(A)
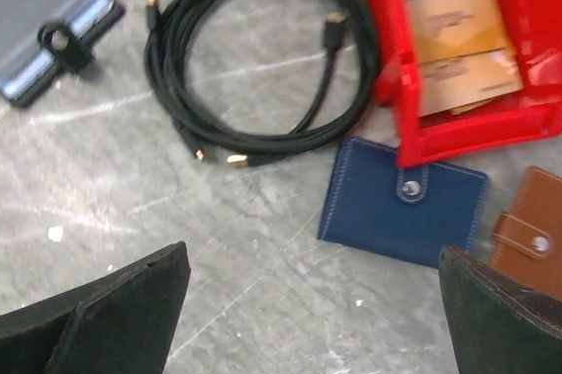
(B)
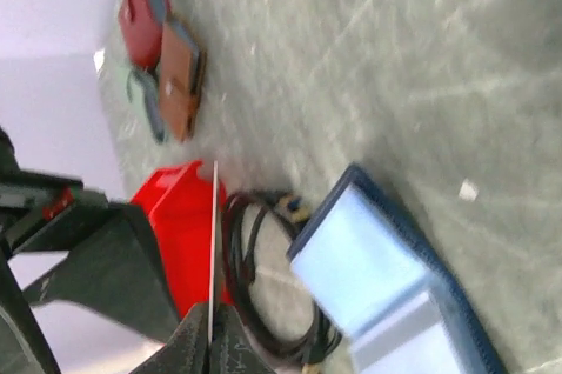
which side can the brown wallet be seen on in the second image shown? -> Left.
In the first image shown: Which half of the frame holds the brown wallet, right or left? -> Right.
